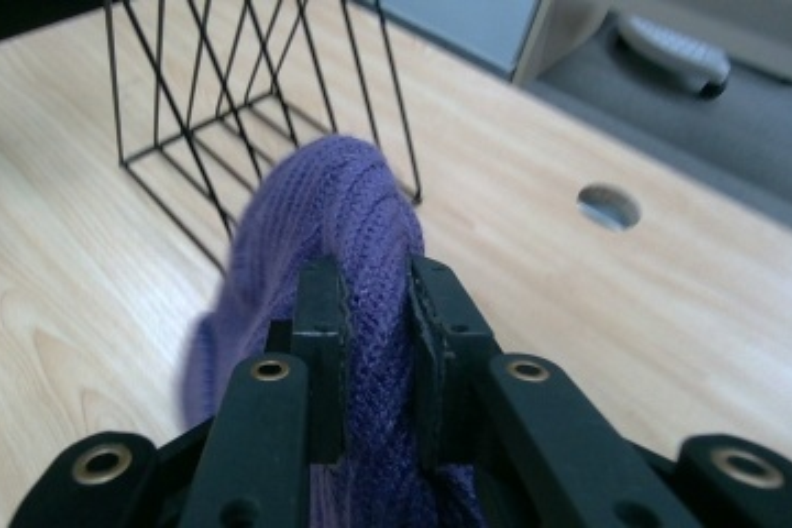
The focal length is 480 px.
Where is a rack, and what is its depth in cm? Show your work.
Location: (251, 108)
Opposite edges: (116, 139), (405, 113)
Size in pixels = sqrt((405 - 116)**2 + (139 - 113)**2) = 290 px
Actual size ~ 26.2 cm
Distance from the camera = focal length * actual size / size in pixels = 480 * 26.2 / 290 = 43.4 cm
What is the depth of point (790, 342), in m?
0.318
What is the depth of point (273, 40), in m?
0.519
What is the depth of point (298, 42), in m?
0.517
